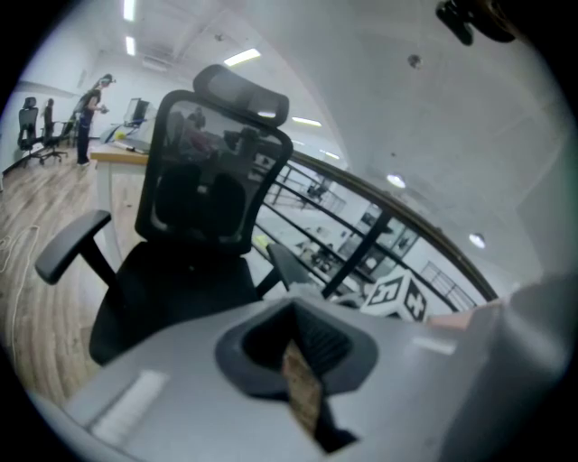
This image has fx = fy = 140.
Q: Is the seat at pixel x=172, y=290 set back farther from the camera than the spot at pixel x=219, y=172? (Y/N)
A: N.
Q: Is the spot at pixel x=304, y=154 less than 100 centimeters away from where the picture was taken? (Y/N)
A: Y.
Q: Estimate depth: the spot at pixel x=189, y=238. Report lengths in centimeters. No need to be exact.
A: The spot at pixel x=189, y=238 sits 44 centimeters from the camera.
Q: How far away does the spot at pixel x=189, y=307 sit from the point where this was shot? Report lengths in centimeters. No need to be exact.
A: The camera is separated from the spot at pixel x=189, y=307 by 31 centimeters.
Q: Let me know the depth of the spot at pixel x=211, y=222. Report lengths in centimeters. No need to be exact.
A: The spot at pixel x=211, y=222 lies at roughly 46 centimeters from the camera.
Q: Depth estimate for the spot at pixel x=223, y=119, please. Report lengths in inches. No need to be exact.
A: The spot at pixel x=223, y=119 appears at a camera distance of 14 inches.
